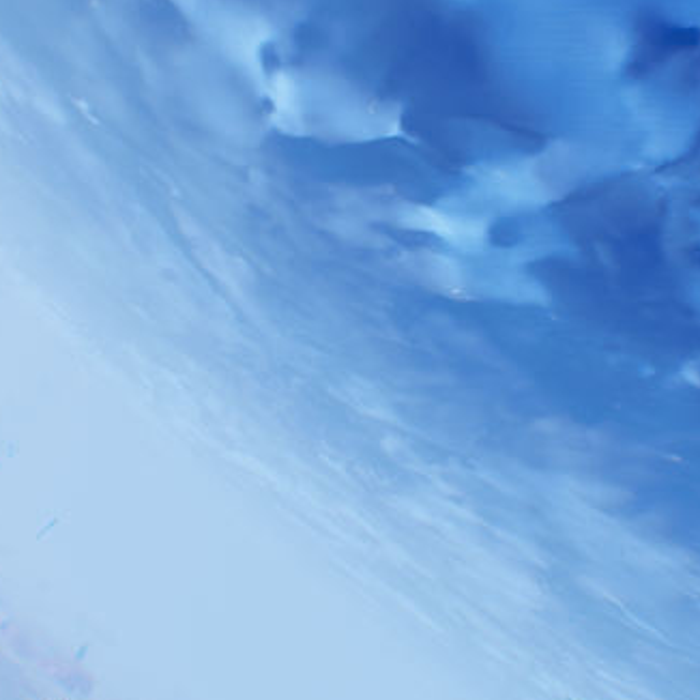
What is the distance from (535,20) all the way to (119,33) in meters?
10.1

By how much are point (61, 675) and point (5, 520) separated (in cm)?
4545

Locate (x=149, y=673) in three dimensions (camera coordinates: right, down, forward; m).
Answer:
(-13.96, 22.24, 52.01)

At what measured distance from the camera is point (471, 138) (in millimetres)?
9970

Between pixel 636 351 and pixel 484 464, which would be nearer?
pixel 636 351

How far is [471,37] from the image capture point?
8544mm

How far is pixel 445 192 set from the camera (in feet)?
37.2

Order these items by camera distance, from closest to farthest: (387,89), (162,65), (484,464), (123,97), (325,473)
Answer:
(387,89)
(162,65)
(123,97)
(484,464)
(325,473)

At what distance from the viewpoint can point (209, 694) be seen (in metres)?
69.8

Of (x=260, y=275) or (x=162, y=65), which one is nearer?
(x=162, y=65)

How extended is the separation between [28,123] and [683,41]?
2132 centimetres

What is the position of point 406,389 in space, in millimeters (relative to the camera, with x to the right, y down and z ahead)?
(1564, 982, 18821)

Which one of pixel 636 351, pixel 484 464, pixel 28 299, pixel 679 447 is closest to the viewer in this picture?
pixel 636 351

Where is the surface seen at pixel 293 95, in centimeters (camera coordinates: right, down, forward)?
(-102, -462, 1199)

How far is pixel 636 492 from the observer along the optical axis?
15009mm

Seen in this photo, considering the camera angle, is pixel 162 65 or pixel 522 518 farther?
pixel 522 518

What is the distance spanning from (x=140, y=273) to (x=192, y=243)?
703 cm

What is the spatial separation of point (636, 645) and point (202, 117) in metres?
20.3

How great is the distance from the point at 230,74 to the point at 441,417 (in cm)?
1042

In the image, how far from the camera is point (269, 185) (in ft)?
49.5

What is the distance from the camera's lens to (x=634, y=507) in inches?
614

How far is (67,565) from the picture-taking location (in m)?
71.7

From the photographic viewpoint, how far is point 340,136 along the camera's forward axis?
1202cm
